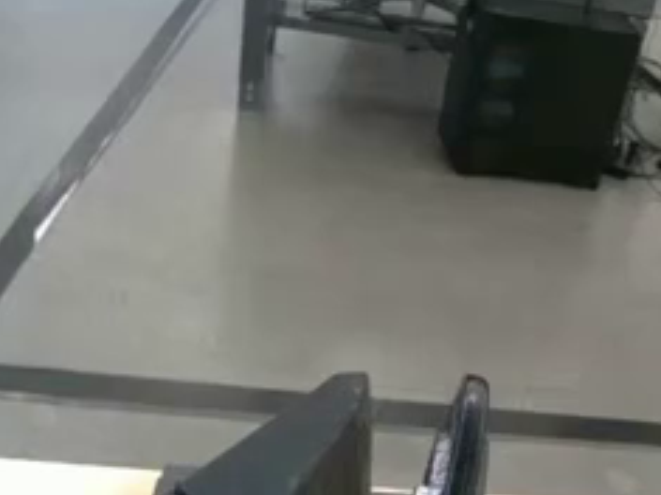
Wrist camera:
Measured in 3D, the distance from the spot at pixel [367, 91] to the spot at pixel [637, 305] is 106 centimeters.
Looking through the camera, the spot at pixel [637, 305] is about 167 centimeters away.
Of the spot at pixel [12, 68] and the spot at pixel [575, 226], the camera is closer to the spot at pixel [575, 226].
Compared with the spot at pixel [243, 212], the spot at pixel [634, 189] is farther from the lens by 31 centimeters.
